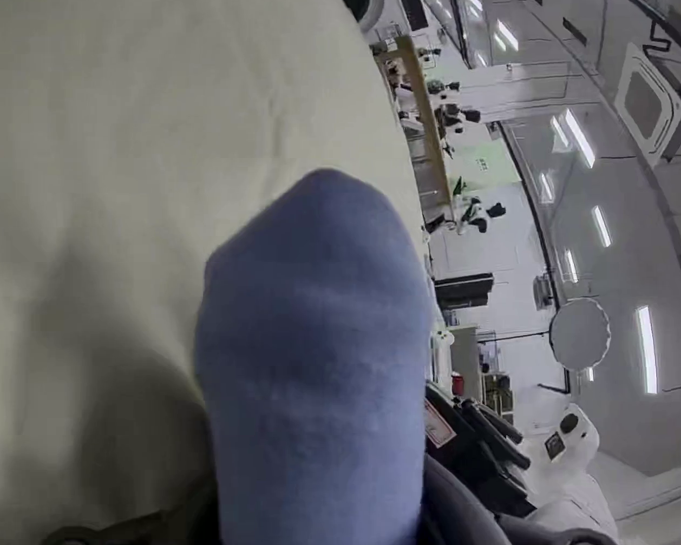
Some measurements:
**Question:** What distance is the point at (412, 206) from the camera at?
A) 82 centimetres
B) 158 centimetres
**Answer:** A

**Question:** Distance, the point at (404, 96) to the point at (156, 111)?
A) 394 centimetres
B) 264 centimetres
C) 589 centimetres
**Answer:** C

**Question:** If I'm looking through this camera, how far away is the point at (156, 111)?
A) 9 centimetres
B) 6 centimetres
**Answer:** A

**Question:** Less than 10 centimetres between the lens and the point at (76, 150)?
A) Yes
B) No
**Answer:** A

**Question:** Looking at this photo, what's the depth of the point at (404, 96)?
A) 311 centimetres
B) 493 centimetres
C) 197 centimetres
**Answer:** B

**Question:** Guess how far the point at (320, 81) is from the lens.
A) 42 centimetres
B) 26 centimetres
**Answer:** B

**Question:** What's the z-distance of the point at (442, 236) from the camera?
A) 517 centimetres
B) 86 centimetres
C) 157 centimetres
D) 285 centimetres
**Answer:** A

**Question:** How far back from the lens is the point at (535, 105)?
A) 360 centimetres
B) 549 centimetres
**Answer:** B

